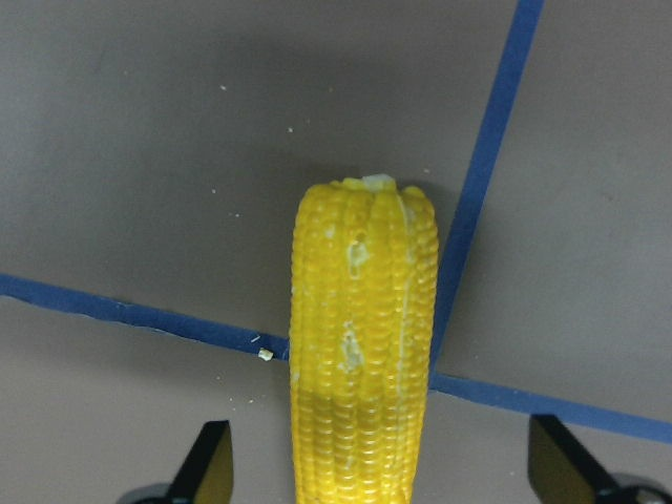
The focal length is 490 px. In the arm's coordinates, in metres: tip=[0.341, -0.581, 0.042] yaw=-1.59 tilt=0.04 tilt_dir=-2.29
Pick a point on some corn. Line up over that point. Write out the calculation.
Corn: pixel (364, 235)
Spot straight below the gripper: (376, 425)
Gap right in the image ≈ -0.002 m
Gap up in the image ≈ 0.064 m
Image right, in the arm's axes = (cos(yaw), sin(yaw)) = (cos(-1.59), sin(-1.59)) = (-0.019, -1.000)
Image up, in the arm's axes = (-sin(yaw), cos(yaw)) = (1.000, -0.019)
Move = gap right × image right + gap up × image up = -0.002 × (-0.019, -1.000) + 0.064 × (1.000, -0.019) = (0.064, 0.001) m
Goal = tip + move = (0.341, -0.581) + (0.064, 0.001) = (0.405, -0.580) m
Length of the move = √(0.064² + 0.001²) = 0.064 m
Lined up before moving (within 0.02 m)? 0.064 ≥ 0.02, so no
